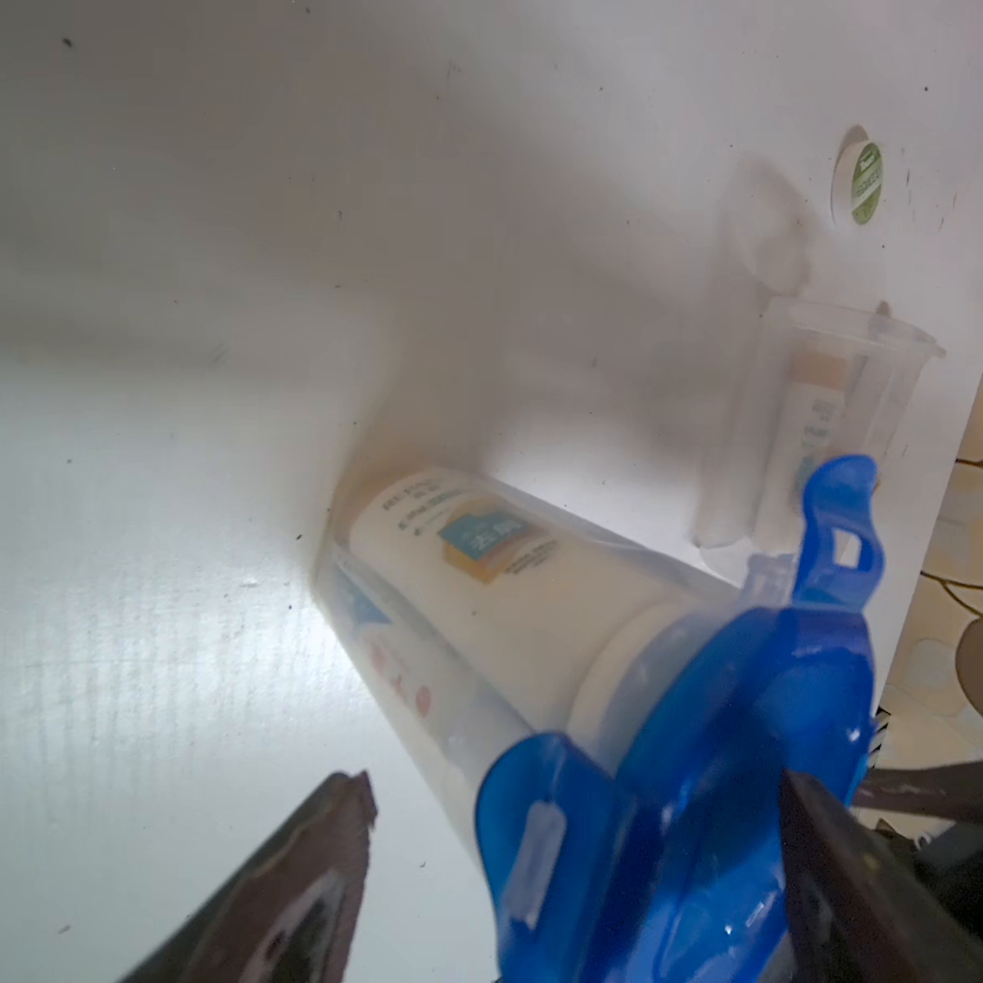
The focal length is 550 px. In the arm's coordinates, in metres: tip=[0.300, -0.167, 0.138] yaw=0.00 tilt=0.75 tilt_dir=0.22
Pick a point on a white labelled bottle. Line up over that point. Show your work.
White labelled bottle: at (465, 544)
Where the gripper would land: (569, 798)
Error right in the image ≈ 0.019 m (as if seen from straight overhead; perspective puts the point's pixel left of the landing spot)
Error up in the image ≈ 0.020 m
Image right, in the arm's axes = (cos(yaw), sin(yaw)) = (cos(0.00), sin(0.00)) = (1.000, 0.000)
Image up, in the arm's axes = (-sin(yaw), cos(yaw)) = (0.000, 1.000)
Move = error right · image right + error up · image up = 0.019 · (1.000, 0.000) + 0.020 · (0.000, 1.000) = (0.019, 0.020) m
New position = tip + move = (0.300, -0.167) + (0.019, 0.020) = (0.319, -0.147) m
Length of the move = √(0.019² + 0.020²) = 0.028 m
Lined up before the move (within 0.02 m)? 0.028 ≥ 0.02, so no
